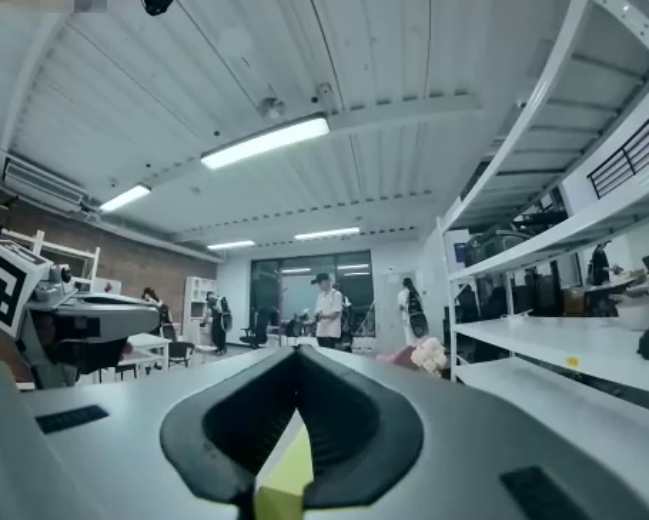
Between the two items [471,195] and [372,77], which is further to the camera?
[372,77]

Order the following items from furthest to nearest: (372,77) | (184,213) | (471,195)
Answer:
1. (184,213)
2. (372,77)
3. (471,195)

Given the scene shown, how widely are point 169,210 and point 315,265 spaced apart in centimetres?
348.3

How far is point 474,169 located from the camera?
7.407ft

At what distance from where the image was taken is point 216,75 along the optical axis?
3.915 feet

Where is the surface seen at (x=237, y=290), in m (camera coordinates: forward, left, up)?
(5.207, 2.198, -0.811)

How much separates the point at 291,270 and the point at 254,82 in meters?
4.367

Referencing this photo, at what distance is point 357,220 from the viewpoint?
446.2cm

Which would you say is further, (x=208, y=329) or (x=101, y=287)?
(x=208, y=329)

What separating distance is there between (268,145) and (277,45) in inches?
30.44

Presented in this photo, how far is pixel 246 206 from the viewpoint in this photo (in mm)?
3571

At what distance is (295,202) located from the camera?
352.0 cm

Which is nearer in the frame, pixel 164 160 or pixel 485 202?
pixel 485 202

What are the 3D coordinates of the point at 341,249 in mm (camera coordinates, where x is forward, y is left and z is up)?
(5210, -415, 254)

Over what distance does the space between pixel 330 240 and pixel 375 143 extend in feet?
10.592

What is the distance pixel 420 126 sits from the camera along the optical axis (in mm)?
1949

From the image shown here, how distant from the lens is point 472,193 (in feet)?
3.926

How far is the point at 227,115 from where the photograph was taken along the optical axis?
5.272 ft

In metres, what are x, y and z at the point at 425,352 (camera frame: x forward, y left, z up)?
(0.745, -0.373, -0.337)

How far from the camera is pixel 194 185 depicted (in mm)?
2718

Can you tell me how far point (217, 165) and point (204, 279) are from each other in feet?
14.973

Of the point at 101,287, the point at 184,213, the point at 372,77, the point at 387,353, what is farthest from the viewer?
the point at 387,353

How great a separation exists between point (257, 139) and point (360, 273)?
4.137 m
